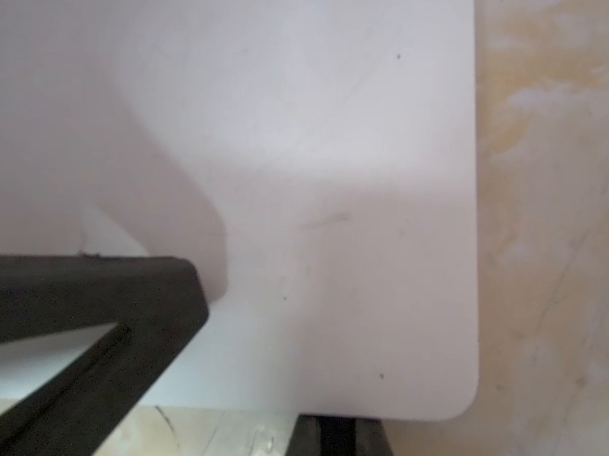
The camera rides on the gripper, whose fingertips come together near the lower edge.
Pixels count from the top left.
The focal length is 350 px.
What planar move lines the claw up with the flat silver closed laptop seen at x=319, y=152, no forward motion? left: 0.004 meters, then up: 0.068 meters
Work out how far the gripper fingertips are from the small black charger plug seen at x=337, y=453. approximately 0.004 meters
